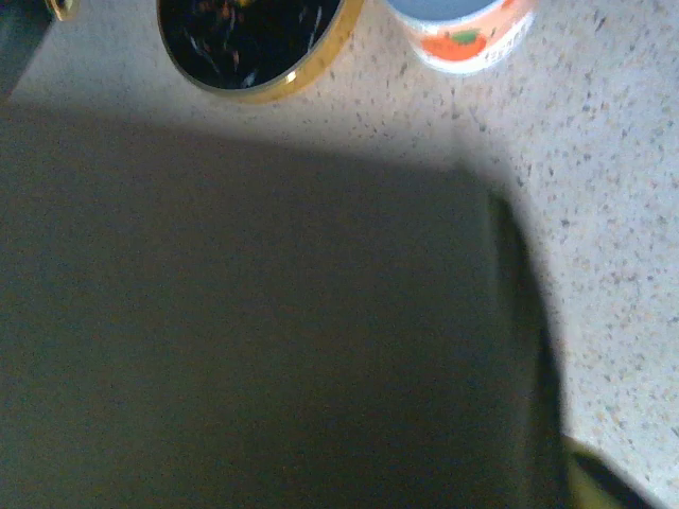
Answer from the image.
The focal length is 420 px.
[INFO] lateral and vertical end effector move to the small tin can at (463, 36): 5 cm right and 8 cm up.
[INFO] the small tin can at (463, 36) along-axis offset from the jaw tips: 15 cm.
